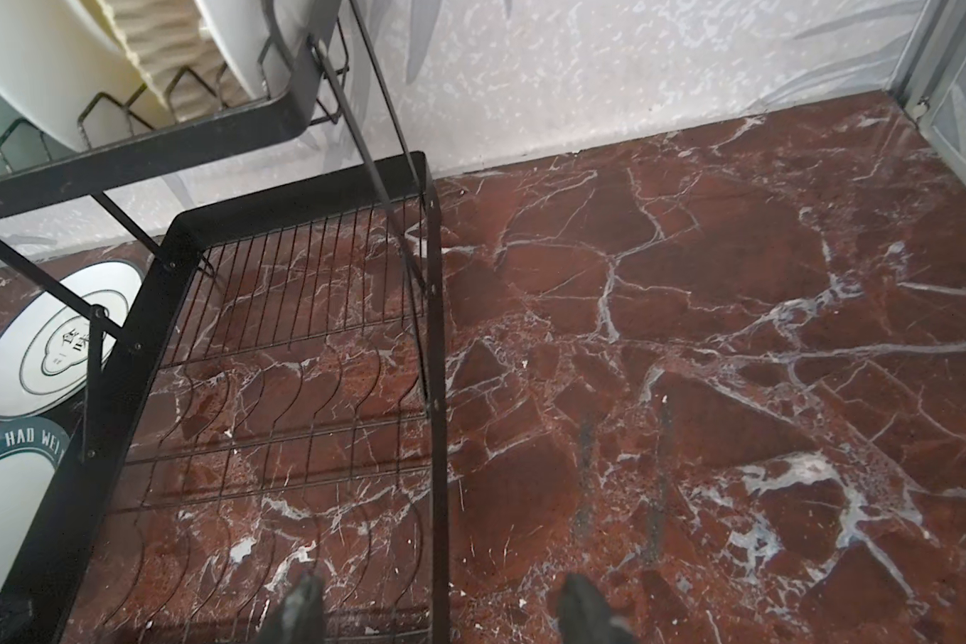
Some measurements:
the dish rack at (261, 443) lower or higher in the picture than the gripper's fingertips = Higher
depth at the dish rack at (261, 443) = 40.9cm
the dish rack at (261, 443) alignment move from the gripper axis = Left by 15.3cm; down by 18.2cm
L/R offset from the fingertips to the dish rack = Left by 15.3cm
